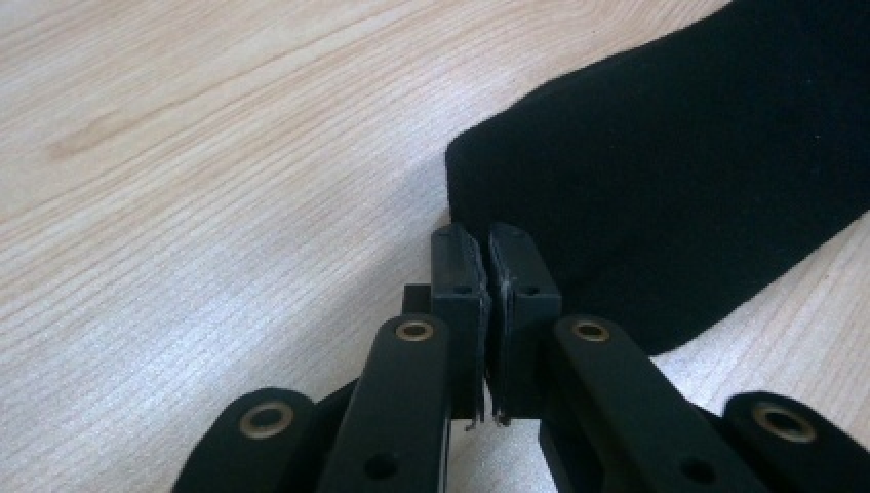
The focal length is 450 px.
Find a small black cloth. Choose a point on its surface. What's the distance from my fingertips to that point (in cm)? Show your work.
Where the fingertips would meet: at (475, 272), depth: about 11.2 cm
Small black cloth: at (676, 167), depth: about 12.0 cm
Forward = object depth - fingertip depth = 12.0 - 11.2 = 0.8 cm
Right of the fingertips: about 5.6 cm
Down from the fingertips: about -2.8 cm
Total distance = sqrt(forward^2 + right^2 + down^2) = sqrt(0.8^2 + 5.6^2 + (-2.8)^2) = 6.3 cm
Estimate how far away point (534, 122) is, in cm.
11.9
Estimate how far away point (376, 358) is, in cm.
6.5
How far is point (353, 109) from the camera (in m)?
0.136
